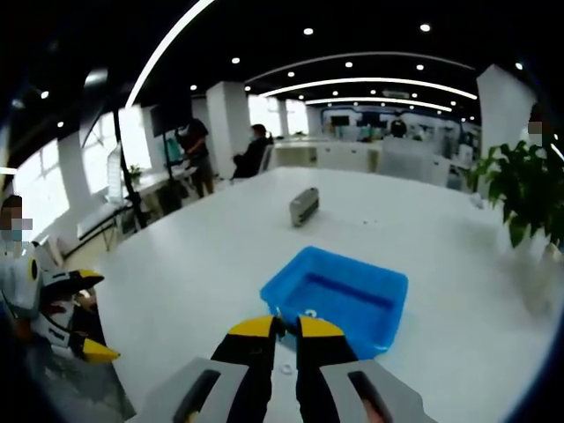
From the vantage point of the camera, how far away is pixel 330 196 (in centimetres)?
63.8

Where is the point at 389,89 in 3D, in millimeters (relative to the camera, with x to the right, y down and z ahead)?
(2803, -3616, 3403)

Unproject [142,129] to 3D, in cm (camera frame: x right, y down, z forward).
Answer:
(-291.4, -195.1, 262.9)

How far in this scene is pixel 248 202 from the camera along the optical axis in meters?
0.664

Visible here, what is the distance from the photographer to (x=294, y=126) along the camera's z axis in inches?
209.88

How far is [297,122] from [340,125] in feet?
5.047

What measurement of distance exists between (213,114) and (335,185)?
374.0cm

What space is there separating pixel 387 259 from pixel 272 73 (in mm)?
4691

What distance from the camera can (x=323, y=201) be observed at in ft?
1.970

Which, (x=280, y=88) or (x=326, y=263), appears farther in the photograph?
(x=280, y=88)

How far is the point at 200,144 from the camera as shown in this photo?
2.079 meters

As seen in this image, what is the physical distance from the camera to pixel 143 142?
274.8 centimetres

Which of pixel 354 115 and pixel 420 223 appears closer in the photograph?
pixel 420 223

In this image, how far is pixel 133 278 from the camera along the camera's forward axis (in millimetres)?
329

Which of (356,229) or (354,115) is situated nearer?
(356,229)

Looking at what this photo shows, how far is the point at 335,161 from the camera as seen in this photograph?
2.445m

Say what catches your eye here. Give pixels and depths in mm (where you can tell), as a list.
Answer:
- potted plant (529, 195)
- container (339, 295): 265 mm

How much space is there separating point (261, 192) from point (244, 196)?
0.071 m
